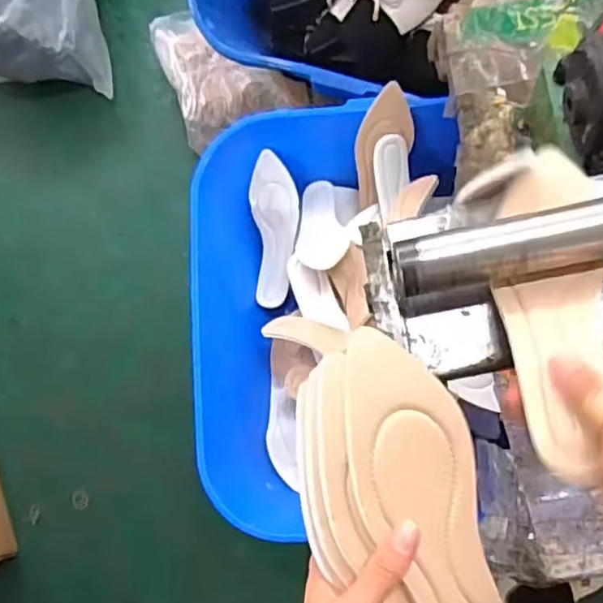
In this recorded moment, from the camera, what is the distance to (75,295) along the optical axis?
146.0 cm

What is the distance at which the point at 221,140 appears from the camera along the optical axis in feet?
2.98

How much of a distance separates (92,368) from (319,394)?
121.4cm

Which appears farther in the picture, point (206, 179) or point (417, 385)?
point (206, 179)

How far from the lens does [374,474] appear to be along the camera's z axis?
31.5cm

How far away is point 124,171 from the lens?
150.1 cm

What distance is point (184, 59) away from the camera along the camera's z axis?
4.529 feet

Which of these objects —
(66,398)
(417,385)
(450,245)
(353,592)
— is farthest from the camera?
(66,398)

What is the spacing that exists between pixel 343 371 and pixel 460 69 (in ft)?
1.66

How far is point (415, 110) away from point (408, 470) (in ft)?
2.25

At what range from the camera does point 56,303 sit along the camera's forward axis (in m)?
1.46

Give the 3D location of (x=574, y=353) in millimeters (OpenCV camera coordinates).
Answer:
(161, 32, 366)

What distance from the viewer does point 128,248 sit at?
146.3cm

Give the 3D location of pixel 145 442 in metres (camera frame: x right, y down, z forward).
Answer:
(-0.348, 0.318, 1.350)

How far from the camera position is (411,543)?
29.4 centimetres

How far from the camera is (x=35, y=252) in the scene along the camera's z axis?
147.9 cm

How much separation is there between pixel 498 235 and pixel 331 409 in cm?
16.3

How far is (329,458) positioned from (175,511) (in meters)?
1.08

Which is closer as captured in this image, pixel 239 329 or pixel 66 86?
pixel 239 329

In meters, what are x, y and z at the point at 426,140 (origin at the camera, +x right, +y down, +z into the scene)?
(0.175, -0.219, 0.914)

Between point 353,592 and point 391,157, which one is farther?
point 391,157

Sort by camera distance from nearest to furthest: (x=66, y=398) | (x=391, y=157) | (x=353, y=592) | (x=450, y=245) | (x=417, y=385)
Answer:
(x=353, y=592), (x=417, y=385), (x=450, y=245), (x=391, y=157), (x=66, y=398)

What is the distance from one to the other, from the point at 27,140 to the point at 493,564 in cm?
135.6
